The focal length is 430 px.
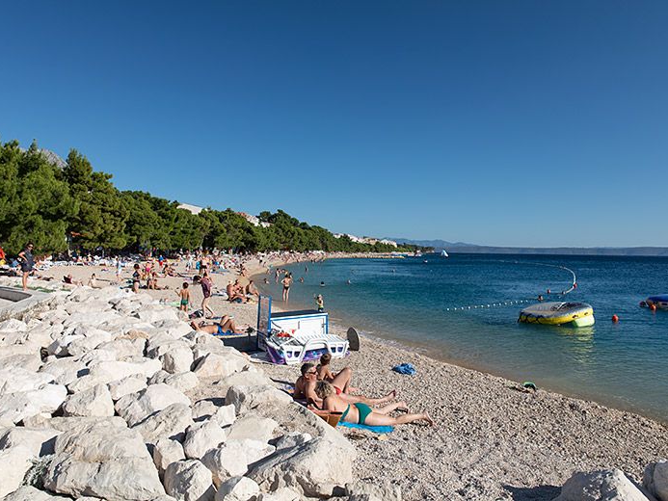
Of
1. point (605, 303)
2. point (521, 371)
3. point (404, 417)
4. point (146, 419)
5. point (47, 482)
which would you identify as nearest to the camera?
point (47, 482)

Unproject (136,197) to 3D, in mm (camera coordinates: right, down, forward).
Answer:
(-24526, -6489, 52226)

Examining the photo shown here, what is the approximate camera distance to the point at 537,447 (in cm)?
674

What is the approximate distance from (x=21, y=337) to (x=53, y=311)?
3.06 metres

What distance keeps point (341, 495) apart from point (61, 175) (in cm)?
3517

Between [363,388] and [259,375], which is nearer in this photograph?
[259,375]

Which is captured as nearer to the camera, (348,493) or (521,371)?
(348,493)

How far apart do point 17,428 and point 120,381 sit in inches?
69.4

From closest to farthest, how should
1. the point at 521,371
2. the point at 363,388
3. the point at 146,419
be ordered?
the point at 146,419 → the point at 363,388 → the point at 521,371

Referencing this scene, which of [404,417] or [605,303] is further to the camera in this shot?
[605,303]

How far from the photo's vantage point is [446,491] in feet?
15.3

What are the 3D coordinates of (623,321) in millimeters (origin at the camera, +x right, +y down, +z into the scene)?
(15824, 3892, 23649)

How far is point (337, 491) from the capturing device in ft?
12.8

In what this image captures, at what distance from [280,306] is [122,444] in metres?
21.4

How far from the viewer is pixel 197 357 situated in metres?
7.65

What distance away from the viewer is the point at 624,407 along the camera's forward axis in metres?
9.72

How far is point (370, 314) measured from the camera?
22.6 meters

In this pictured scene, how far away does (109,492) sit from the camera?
3.44m

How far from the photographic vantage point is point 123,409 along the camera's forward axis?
5.23m

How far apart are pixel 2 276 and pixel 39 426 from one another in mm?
17925

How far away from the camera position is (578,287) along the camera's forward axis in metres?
48.0

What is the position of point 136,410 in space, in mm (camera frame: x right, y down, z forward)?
(-2441, 1984, 5197)

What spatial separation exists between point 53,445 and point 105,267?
114 ft
